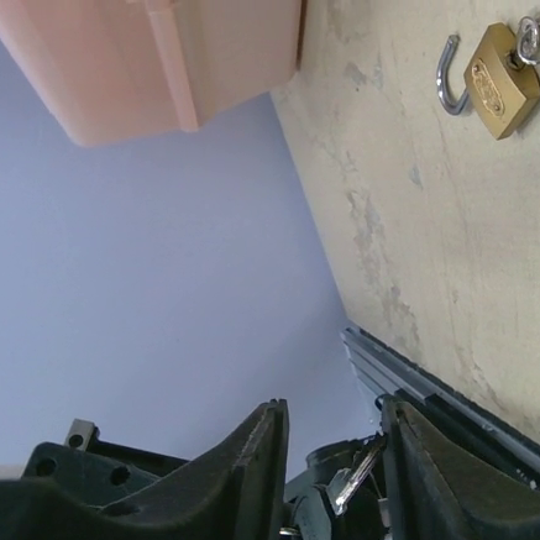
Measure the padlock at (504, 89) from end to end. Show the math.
Actual size ≈ 3.8 cm
Edges: (478, 43), (523, 122)
Apparent size = √((523 − 478)² + (122 − 43)²) = 91 px
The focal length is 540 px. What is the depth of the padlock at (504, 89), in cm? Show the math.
Distance = focal length × actual size / apparent size = 540 × 3.8 / 91 = 22.5 cm
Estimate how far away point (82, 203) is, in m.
0.635
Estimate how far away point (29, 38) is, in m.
0.334
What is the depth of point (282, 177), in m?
0.698
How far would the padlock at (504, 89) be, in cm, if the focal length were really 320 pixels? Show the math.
Distance = focal length × actual size / apparent size = 320 × 3.8 / 91 = 13.4 cm
